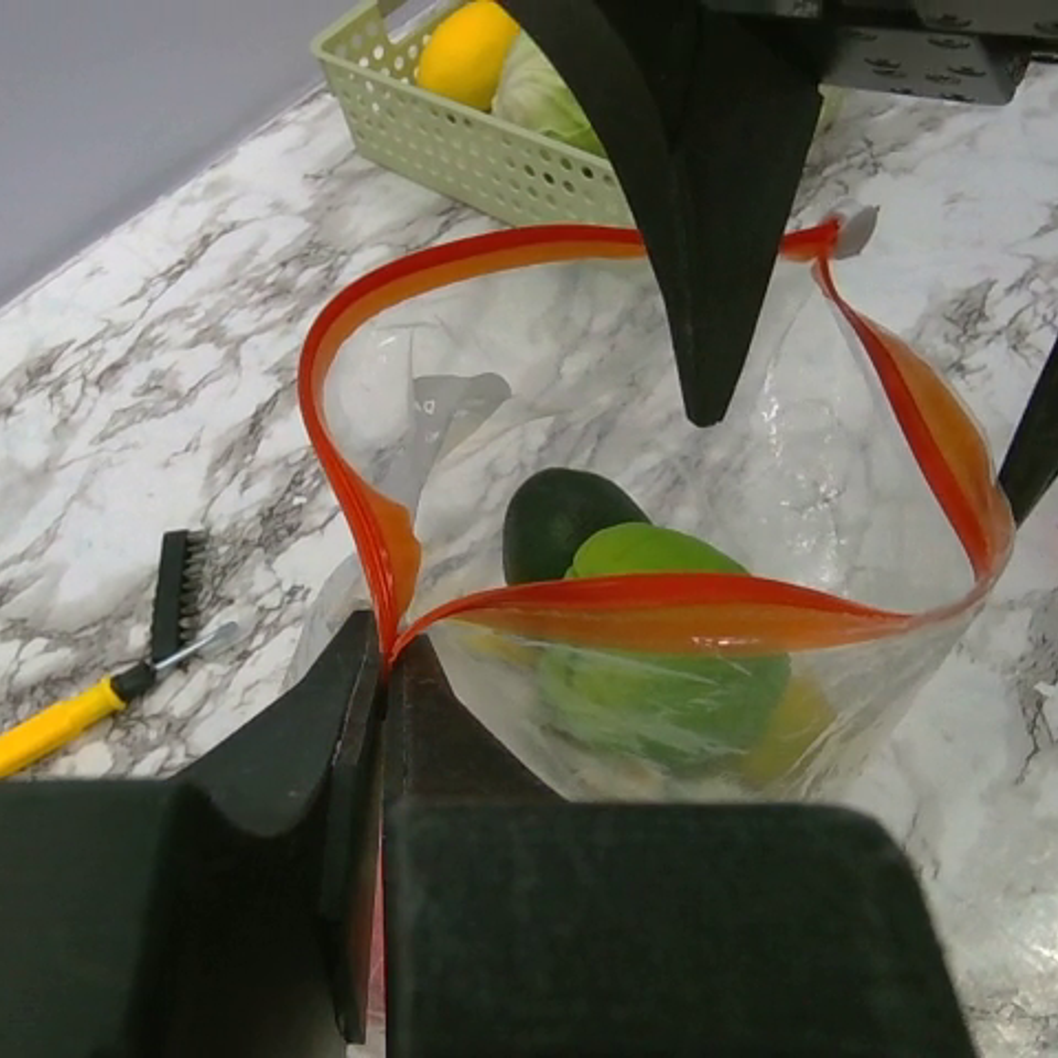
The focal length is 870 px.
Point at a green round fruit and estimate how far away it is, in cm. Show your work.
Pixel: (558, 508)
Endpoints: (503, 554), (613, 485)
Size in pixels = √((613 − 503)² + (554 − 485)²) = 130 px
Real size ≈ 4.5 cm
Distance from the camera = focal length × real size ÷ size in pixels = 870 × 4.5 ÷ 130 = 30.1 cm
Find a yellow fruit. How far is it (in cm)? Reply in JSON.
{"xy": [461, 65], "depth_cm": 58.0}
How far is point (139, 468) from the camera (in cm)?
51.7
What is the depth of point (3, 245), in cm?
61.2
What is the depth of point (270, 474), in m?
0.49
